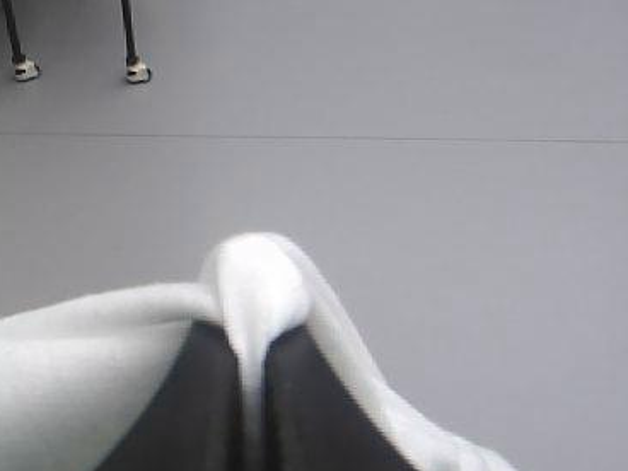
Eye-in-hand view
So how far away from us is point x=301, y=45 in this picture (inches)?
About 97.4in
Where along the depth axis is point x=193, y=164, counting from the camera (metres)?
About 1.998m
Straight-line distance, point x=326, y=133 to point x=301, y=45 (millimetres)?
About 487mm
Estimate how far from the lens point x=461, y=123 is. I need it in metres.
About 2.153m
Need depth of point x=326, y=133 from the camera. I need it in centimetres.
About 210.6cm
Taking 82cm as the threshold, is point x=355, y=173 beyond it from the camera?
Yes
